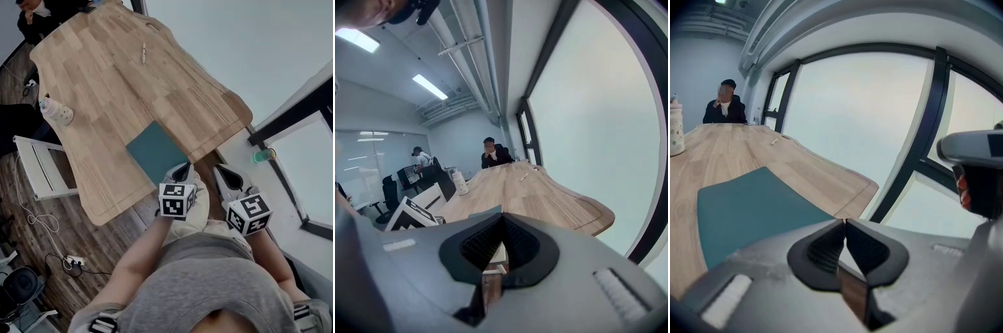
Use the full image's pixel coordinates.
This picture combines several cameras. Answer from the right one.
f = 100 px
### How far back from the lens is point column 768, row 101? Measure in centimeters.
About 151 cm.

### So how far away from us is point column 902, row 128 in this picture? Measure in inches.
About 21 in.

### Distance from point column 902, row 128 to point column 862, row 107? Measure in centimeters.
About 34 cm.

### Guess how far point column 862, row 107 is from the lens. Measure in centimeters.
About 67 cm.

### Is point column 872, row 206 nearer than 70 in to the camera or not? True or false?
True.

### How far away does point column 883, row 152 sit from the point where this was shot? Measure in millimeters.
About 638 mm.

